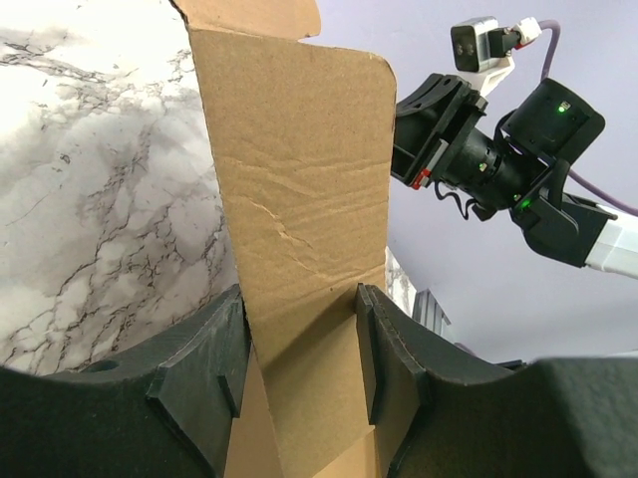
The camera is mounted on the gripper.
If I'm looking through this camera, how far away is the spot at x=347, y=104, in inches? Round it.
It's 5 inches away.
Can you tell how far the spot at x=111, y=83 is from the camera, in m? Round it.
The camera is 0.34 metres from the spot at x=111, y=83.
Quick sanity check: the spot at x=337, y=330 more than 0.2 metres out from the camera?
no
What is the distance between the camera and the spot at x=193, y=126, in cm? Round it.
The camera is 41 centimetres from the spot at x=193, y=126.
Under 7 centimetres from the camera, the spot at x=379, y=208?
no
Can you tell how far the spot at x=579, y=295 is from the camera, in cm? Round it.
Roughly 70 centimetres.
